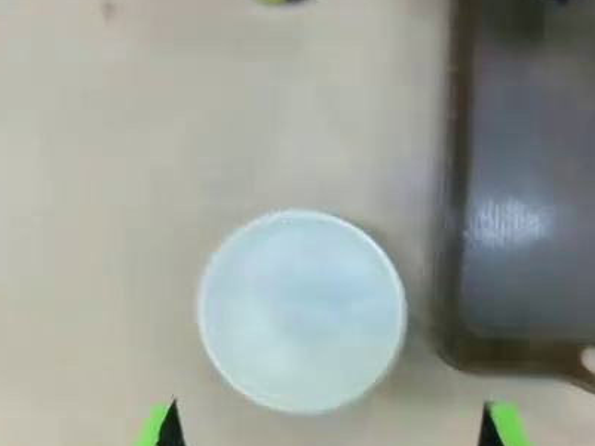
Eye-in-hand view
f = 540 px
Can you estimate how far the point at x=364, y=185 is from the point at x=334, y=341? (in centimeters) Just the number.
9.7

Depth to the point at x=315, y=217, please. (in centimeters) Just the number.
28.9

Find the distance between the point at x=364, y=185 and the camera. (in centimeters) Just the number.
33.0

Depth reading at the point at x=125, y=228? (in centimeters) Just the number.
35.5

Quick sanity check: the point at x=512, y=95 more than 50 cm out from the camera?
Nope

the depth at the point at x=46, y=125? (in centimeters) Just the number.
36.4

